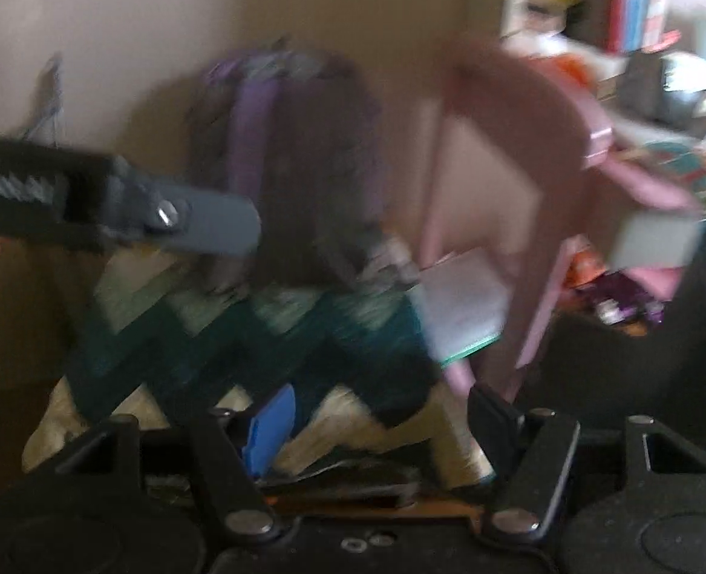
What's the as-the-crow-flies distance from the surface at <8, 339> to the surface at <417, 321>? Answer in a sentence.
The surface at <8, 339> and the surface at <417, 321> sit about 1012 mm from each other.
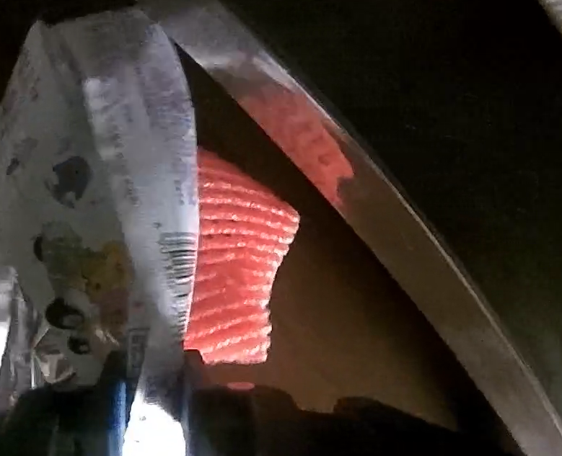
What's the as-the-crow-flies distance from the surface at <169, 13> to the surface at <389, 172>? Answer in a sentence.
The surface at <169, 13> and the surface at <389, 172> sit about 101 mm from each other.
